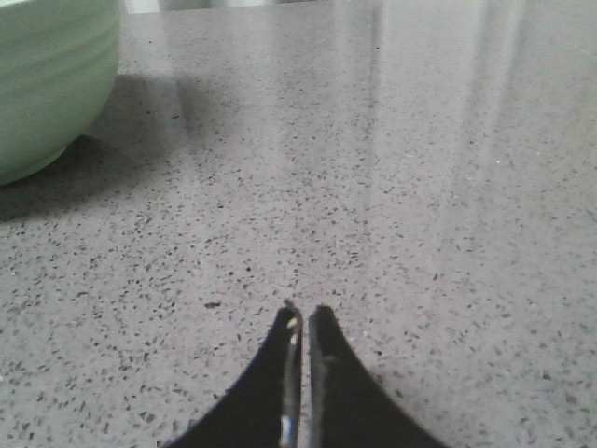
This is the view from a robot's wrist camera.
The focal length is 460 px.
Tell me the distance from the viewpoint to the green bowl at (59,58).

Looks like 0.207 meters.

